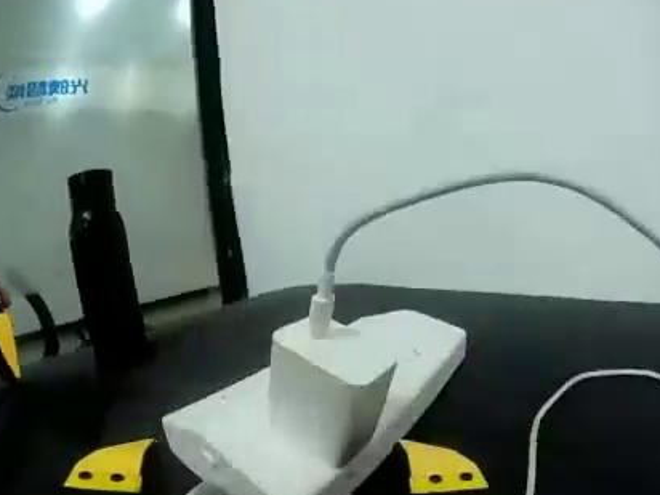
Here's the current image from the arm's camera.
real distance the point at 143,183 to the point at 297,80 (mm): 401
the point at 42,165 distance from lens (mm): 487
the point at 297,80 distance from lens (mm): 615
farther of the point at 473,69 and the point at 201,374: point at 473,69
the point at 143,183 z distance from camera (mm): 665
the point at 308,233 camera depth (mm): 655
depth reading for the point at 217,218 (mm): 787
